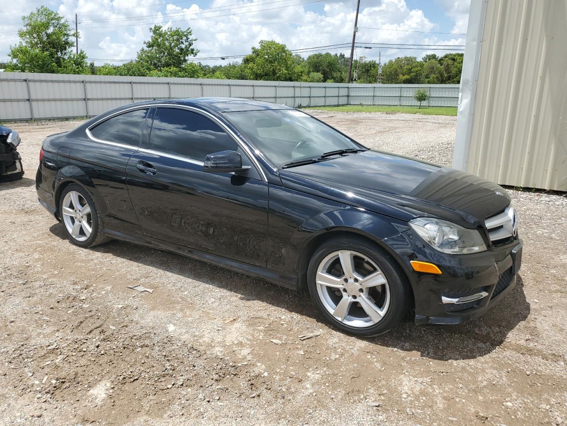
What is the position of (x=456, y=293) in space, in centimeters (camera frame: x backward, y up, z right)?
(-298, -52, 112)

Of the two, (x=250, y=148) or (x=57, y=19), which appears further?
(x=57, y=19)

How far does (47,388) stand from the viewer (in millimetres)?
2791

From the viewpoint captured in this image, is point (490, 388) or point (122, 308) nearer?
point (490, 388)

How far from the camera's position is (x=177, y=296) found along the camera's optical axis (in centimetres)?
402

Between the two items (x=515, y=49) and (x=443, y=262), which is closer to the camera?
(x=443, y=262)

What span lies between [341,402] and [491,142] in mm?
6542

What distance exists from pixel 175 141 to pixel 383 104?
1778 inches

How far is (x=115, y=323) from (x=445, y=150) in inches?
435

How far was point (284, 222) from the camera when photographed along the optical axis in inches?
137

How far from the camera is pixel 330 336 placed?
133 inches

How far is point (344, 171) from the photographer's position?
3697 millimetres

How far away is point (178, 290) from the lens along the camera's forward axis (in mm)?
4125

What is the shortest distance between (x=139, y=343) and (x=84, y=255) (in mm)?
2051

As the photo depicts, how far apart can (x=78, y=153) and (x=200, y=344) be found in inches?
107

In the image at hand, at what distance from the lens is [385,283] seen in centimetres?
312

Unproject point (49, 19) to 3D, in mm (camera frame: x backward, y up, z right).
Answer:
(-36250, 15219, -18434)

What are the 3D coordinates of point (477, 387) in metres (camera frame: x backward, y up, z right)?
(-2.79, -1.06, 1.18)

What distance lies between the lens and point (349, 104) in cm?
4722

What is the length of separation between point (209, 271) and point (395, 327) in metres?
1.92

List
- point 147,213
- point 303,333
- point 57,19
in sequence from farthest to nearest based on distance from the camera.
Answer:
1. point 57,19
2. point 147,213
3. point 303,333

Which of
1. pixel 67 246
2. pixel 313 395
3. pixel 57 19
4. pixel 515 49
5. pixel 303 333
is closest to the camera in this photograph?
pixel 313 395

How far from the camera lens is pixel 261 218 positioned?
361 cm
